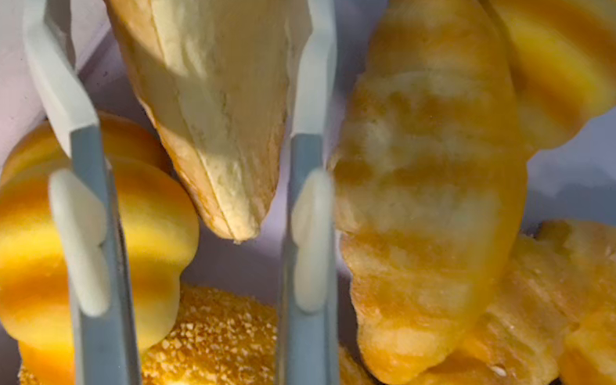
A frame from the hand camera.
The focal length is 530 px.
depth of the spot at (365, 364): 0.211 meters.
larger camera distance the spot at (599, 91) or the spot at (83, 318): The spot at (599, 91).
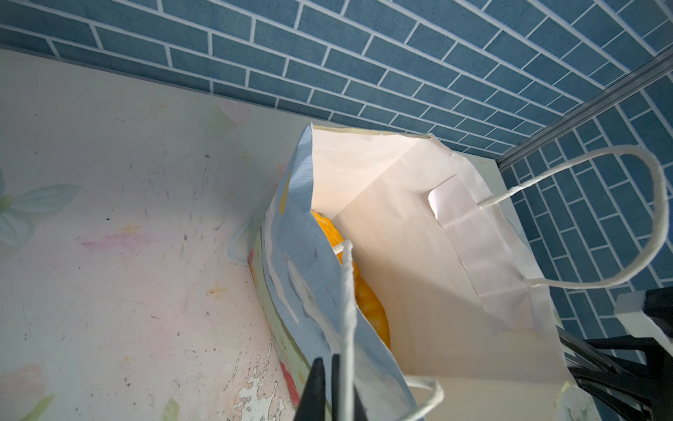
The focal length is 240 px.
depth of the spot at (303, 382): 0.196 meters.
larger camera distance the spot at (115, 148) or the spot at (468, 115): The spot at (468, 115).
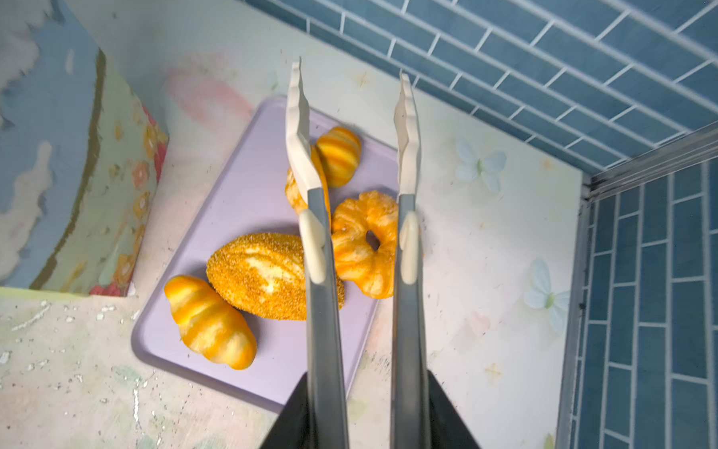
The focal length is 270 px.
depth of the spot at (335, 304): 0.081 meters.
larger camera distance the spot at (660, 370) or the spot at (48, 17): The spot at (660, 370).
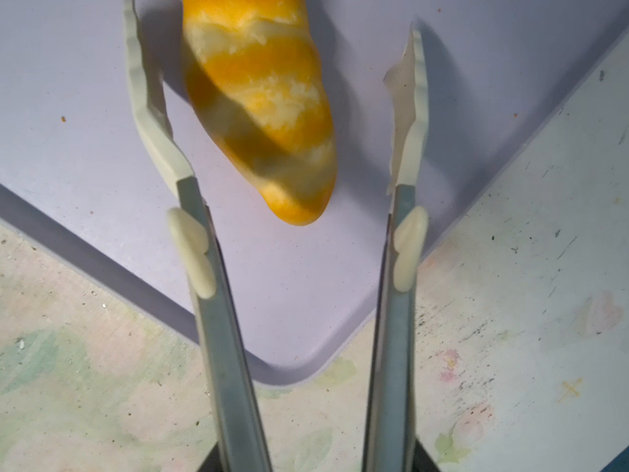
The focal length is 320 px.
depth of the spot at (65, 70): 0.152 meters.
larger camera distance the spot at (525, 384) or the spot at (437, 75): The spot at (525, 384).
